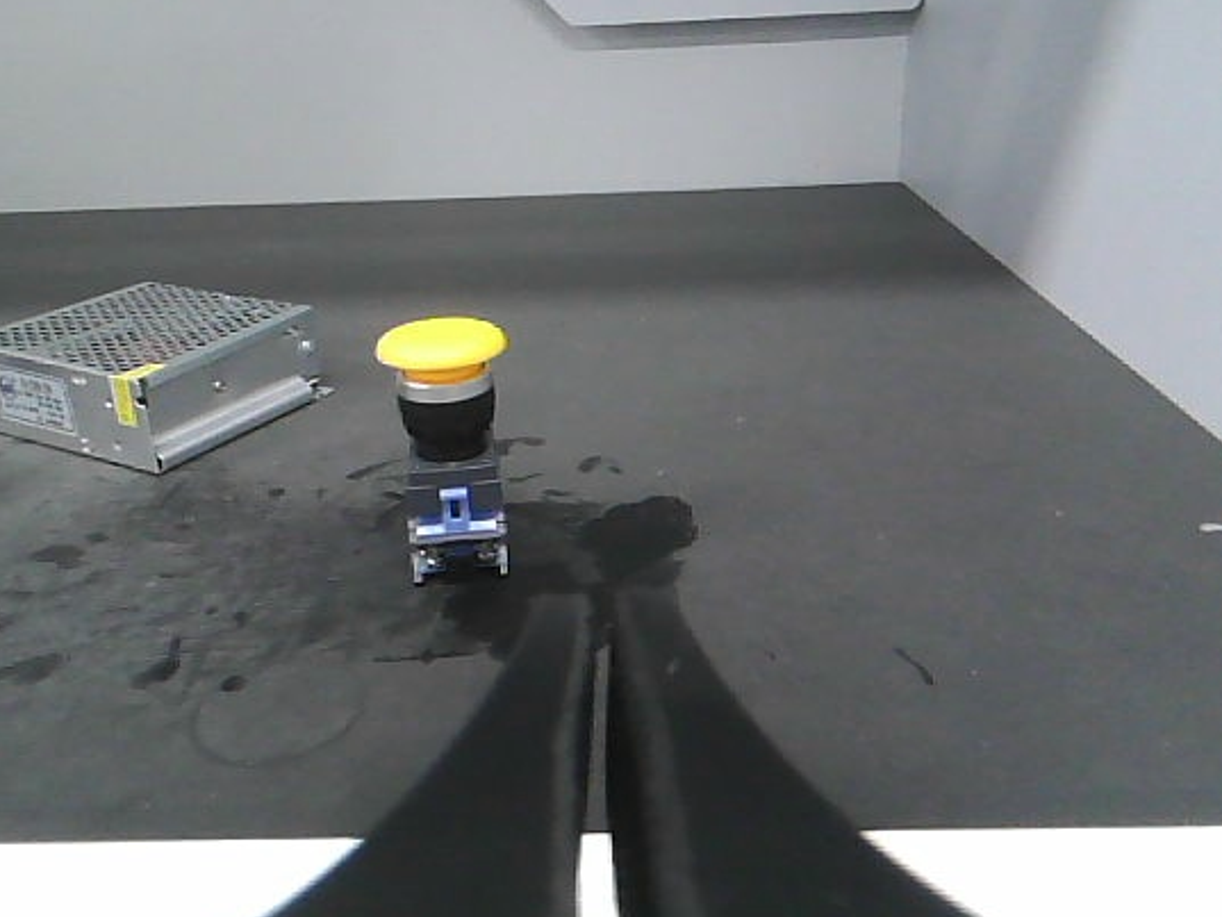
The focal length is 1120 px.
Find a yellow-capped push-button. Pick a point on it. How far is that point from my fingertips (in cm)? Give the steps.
Where the fingertips would meet: pixel (599, 674), depth ≈ 12.0 cm
Yellow-capped push-button: pixel (442, 349), depth ≈ 33.3 cm
Forward = object depth − fingertip depth = 33.3 − 12.0 = 21.3 cm
Right of the fingertips ≈ -4.6 cm
Down from the fingertips ≈ -4.3 cm
Distance = √(forward² + right² + down²) = √(21.3² + (-4.6)² + (-4.3)²) = 22.2 cm
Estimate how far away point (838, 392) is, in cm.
49.3
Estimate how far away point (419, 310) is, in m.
0.639
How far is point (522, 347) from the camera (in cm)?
57.1
